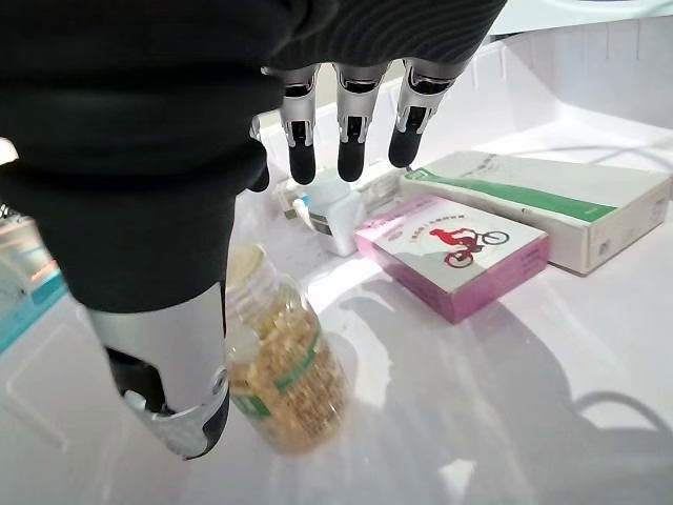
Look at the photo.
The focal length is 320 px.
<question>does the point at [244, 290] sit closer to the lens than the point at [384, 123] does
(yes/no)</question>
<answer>Yes</answer>
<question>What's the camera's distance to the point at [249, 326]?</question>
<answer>That's 14.8 centimetres.</answer>
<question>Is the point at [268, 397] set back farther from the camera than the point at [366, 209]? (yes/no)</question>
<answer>No</answer>
